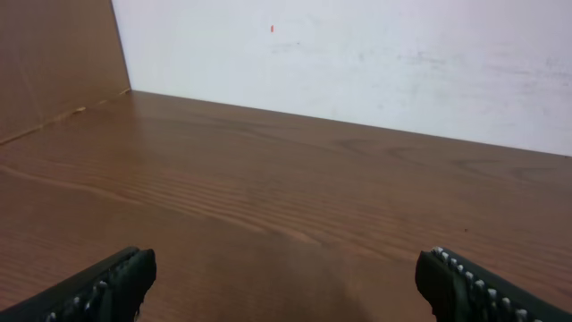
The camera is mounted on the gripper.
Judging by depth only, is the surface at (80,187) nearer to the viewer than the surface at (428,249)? no
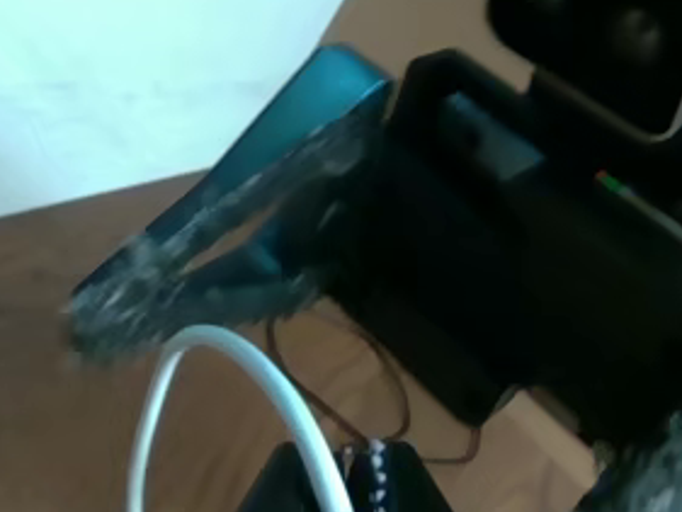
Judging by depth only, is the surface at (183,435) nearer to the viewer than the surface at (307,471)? no
